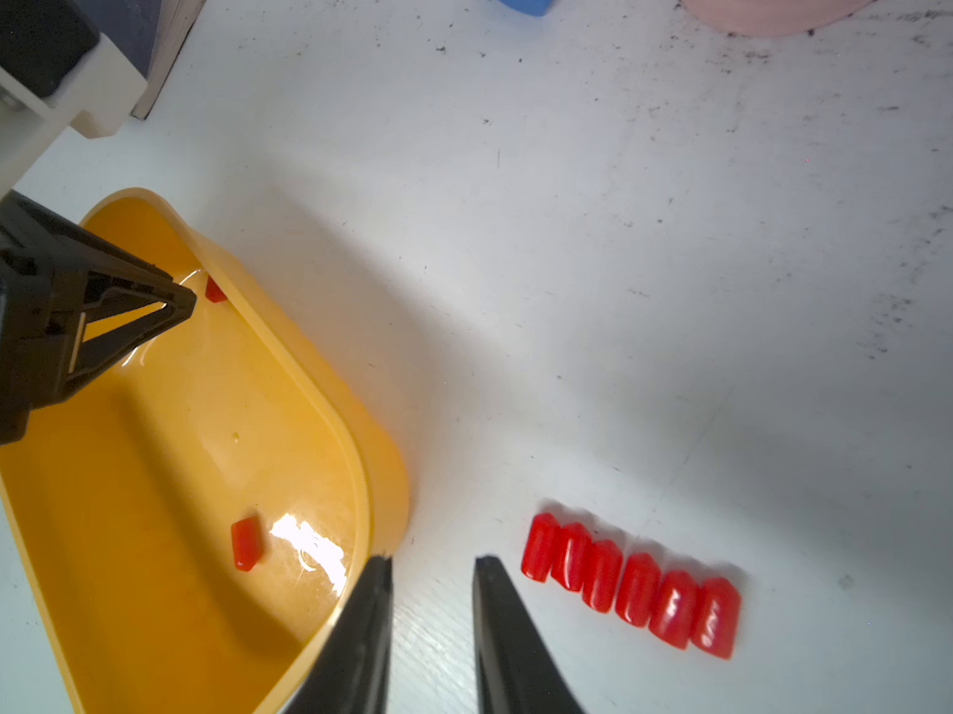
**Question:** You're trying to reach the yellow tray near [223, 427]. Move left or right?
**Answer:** Should be left.

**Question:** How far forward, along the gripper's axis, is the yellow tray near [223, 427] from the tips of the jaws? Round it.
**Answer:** Roughly 14 cm.

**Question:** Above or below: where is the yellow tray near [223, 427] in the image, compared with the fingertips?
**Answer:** The yellow tray near [223, 427] appears above the fingertips in the image.

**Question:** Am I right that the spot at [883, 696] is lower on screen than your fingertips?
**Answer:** Yes.

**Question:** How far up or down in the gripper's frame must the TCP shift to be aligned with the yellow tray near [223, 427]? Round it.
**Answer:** It's 6 cm down.

